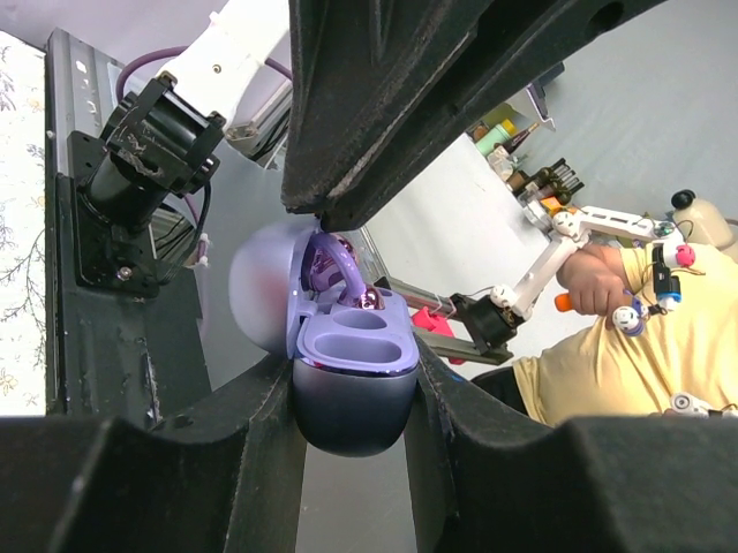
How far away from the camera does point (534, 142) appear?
2.49m

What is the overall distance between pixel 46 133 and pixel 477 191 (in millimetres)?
2179

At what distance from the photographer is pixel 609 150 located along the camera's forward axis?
2.28 metres

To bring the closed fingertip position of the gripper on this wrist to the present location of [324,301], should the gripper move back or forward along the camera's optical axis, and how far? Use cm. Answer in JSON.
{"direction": "back", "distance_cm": 2.9}

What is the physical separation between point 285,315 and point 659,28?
300.2cm

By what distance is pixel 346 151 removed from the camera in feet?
0.32

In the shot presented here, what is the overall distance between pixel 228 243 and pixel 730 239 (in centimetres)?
198.0

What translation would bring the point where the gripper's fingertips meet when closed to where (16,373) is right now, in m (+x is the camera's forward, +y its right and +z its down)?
(0.146, -0.225, 0.044)

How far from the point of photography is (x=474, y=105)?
0.10 m

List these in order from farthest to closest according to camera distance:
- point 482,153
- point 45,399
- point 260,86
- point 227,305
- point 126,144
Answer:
point 482,153 > point 260,86 > point 227,305 > point 126,144 > point 45,399

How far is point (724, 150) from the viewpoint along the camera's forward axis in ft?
6.56

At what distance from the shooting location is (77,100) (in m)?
0.51

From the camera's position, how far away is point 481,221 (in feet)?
7.65

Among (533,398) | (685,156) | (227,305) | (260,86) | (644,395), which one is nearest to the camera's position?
(227,305)

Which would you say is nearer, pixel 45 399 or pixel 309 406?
pixel 309 406

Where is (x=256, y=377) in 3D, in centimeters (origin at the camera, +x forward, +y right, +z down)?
(9.8, -2.2, 2.1)

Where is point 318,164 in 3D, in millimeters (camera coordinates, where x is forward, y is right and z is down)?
(99, -9, -25)

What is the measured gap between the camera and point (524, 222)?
7.256 feet

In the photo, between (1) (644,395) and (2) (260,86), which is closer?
(2) (260,86)

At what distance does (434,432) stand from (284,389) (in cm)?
3.2

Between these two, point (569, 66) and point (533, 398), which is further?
point (569, 66)

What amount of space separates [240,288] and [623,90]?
2.80 m

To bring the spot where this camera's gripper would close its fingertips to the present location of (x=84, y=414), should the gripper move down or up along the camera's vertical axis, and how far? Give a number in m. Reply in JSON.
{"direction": "down", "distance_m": 0.076}

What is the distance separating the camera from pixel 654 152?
2.16 metres

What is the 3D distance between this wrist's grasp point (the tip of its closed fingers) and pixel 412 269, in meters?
2.36

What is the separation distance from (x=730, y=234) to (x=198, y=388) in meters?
2.09

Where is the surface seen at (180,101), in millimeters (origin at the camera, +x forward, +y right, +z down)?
(354, -142, -141)
